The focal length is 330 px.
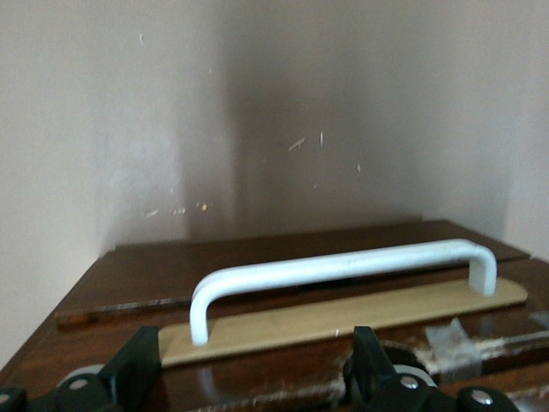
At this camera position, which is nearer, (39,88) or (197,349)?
(197,349)

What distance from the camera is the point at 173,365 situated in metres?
0.145

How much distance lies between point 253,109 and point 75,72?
5.55 inches

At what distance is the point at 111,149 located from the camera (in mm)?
273

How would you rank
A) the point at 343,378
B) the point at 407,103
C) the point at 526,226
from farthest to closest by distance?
the point at 526,226 > the point at 407,103 > the point at 343,378

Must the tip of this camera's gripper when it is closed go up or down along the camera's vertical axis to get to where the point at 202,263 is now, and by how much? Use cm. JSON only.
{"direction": "up", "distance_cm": 2.2}

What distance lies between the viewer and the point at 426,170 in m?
0.335

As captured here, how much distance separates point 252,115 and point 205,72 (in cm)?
5.2

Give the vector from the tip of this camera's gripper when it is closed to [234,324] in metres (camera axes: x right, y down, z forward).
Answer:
(-0.011, -0.005, 0.002)

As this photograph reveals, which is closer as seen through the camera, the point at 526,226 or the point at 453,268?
the point at 453,268

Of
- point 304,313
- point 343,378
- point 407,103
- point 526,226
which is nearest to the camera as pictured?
point 343,378

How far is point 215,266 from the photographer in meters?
0.245

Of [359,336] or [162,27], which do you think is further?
[162,27]

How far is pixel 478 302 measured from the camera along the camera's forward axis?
178 mm

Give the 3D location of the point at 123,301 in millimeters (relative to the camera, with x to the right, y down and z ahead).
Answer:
(-92, 55, 198)

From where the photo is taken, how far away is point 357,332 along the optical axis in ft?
0.468

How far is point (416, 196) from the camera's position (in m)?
0.339

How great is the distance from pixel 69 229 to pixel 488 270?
1.015 feet

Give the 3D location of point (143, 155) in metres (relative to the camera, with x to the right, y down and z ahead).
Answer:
(-0.112, -0.045, 0.279)

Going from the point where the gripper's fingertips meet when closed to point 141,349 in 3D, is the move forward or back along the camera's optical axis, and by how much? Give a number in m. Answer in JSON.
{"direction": "back", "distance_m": 0.031}

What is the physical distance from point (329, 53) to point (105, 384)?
0.286m

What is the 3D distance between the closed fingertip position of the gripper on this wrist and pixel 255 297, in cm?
3.0

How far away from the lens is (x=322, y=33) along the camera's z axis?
0.286 metres

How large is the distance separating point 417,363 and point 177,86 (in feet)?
0.841

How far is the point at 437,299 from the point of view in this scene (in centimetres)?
18.0

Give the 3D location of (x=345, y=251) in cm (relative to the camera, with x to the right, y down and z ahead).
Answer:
(5.4, 3.3, 26.3)

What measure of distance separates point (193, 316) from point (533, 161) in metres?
0.391
